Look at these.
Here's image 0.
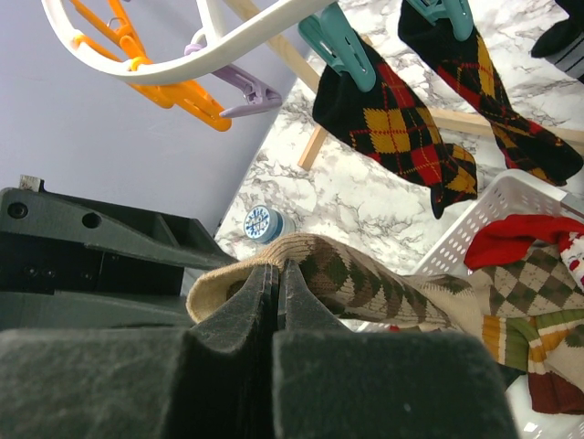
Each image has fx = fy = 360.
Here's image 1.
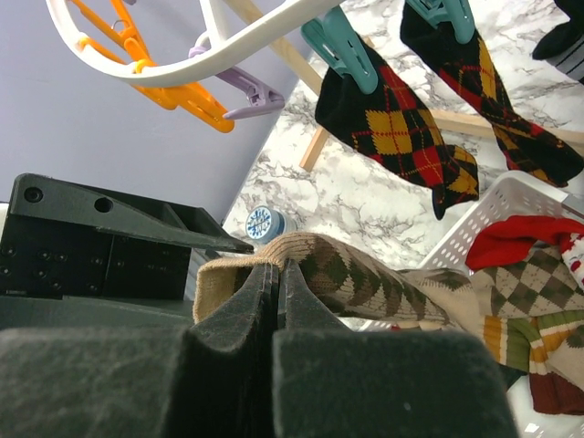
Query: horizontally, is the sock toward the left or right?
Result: right
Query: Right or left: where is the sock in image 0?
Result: right
